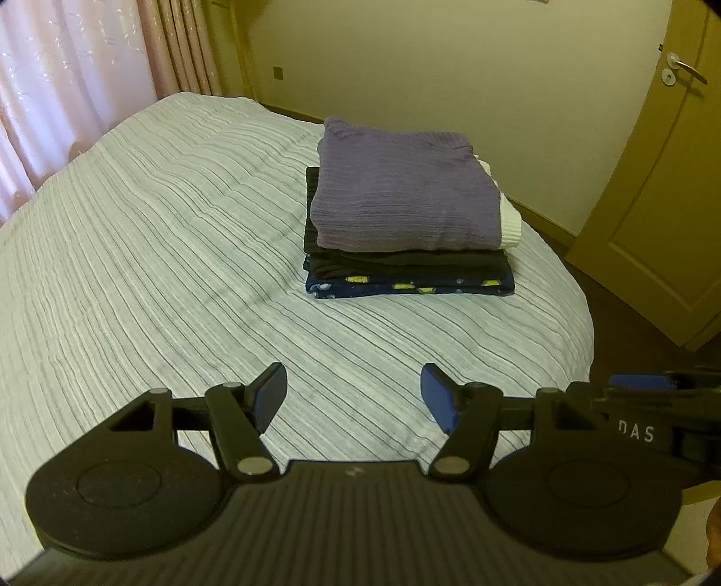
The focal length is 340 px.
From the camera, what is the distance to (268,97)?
168.6 cm

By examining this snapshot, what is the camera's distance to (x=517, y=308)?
19.12 inches

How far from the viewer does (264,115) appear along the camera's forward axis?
0.780m

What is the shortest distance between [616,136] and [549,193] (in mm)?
400

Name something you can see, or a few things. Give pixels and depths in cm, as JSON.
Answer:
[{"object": "striped bedspread", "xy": [158, 253], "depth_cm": 53.0}]

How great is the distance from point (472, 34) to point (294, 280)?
1.149 metres

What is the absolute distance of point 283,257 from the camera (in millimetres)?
548

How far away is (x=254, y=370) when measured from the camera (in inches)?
17.39

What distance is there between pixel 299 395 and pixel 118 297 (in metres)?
0.344

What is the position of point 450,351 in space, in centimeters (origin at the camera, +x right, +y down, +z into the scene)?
(13.3, 8.5, 44.5)

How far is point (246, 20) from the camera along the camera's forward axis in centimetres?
129.8

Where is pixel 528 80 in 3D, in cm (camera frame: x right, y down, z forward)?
(63.8, -76.5, 93.3)

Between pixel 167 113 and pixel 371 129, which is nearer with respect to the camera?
pixel 371 129

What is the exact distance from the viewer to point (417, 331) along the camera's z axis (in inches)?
18.10

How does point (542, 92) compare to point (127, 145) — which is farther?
point (542, 92)

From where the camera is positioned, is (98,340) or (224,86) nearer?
(98,340)

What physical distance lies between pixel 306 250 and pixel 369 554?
0.462 metres

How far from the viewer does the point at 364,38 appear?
116.8cm
